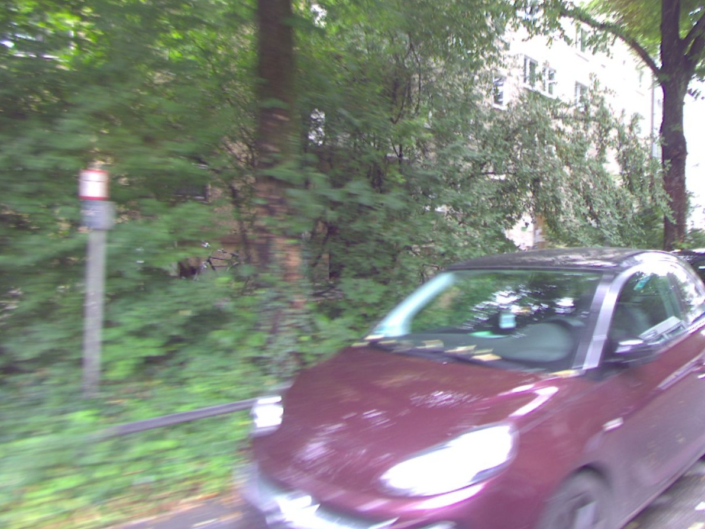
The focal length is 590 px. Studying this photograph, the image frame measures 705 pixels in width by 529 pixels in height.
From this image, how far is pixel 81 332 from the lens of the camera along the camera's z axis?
5.29 meters

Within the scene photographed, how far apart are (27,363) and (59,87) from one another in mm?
2528

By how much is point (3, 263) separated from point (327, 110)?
3.43m

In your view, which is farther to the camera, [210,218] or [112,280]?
[210,218]

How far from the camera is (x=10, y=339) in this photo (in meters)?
5.65

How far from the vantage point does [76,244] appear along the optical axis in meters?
4.76

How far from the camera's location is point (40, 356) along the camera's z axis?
5.21m

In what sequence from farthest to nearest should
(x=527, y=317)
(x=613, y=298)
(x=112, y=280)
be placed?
(x=112, y=280) > (x=527, y=317) > (x=613, y=298)

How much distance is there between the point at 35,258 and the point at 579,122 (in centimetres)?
813

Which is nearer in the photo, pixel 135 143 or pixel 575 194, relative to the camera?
pixel 135 143

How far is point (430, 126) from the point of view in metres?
8.03

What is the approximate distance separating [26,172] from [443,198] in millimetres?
4640

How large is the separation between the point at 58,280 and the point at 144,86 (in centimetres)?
184

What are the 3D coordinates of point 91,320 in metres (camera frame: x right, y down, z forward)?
(-2.11, 0.44, 5.14)

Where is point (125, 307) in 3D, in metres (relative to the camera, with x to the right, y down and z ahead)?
(-1.87, 0.34, 5.21)

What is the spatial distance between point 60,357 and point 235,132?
7.77 feet

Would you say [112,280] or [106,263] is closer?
[106,263]

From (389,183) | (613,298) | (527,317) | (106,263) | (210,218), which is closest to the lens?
(613,298)

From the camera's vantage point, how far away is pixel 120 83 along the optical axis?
5.40 metres

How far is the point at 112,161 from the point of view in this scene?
15.8 feet

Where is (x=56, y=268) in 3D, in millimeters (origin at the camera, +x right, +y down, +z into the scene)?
(-2438, 23, 5257)

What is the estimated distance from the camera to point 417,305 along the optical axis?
3.71m

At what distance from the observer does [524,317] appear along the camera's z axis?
14.3ft
